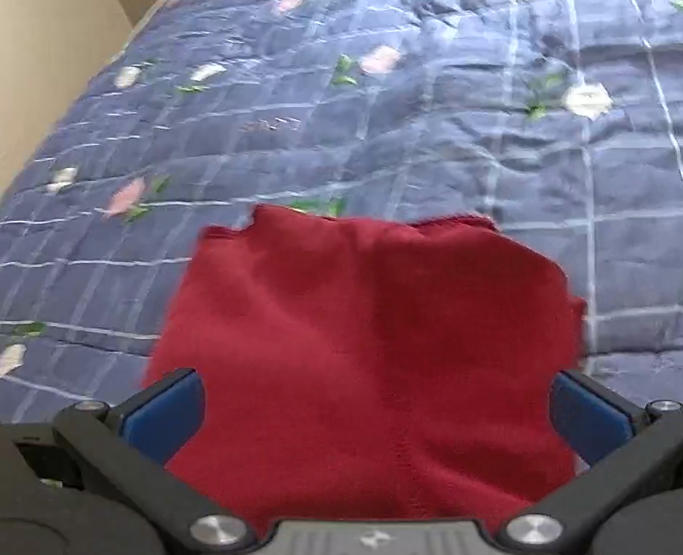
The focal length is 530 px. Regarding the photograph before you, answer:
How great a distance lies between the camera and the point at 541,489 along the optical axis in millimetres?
197

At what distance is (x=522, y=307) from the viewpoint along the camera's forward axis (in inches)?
9.51

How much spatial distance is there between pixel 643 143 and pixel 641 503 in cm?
35.8

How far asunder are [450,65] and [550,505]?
0.48m

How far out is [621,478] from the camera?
0.07m

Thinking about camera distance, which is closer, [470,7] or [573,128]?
[573,128]

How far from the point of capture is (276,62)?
63.3cm

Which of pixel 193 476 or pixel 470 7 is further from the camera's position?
pixel 470 7

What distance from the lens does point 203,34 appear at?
0.79 m

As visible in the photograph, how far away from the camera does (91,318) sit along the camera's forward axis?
0.44 metres

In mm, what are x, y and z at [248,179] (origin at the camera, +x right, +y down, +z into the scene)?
(-86, -90, 489)

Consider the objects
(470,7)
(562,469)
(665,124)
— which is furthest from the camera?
(470,7)

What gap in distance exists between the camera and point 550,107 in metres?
0.40

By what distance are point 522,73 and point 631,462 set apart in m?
0.44

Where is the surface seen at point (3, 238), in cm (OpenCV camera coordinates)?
(-43.3, -4.3, 59.2)

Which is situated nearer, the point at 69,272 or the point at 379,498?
the point at 379,498

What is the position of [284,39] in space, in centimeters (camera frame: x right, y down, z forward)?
(-8.0, -31.6, 67.3)

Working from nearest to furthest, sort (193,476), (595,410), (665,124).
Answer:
1. (595,410)
2. (193,476)
3. (665,124)

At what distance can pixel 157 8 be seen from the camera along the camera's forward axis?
1026mm

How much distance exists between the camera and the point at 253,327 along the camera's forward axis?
0.994 feet

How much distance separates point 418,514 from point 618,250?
200 millimetres

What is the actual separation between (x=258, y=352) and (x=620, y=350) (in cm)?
19.4

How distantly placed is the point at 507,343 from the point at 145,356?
0.27m
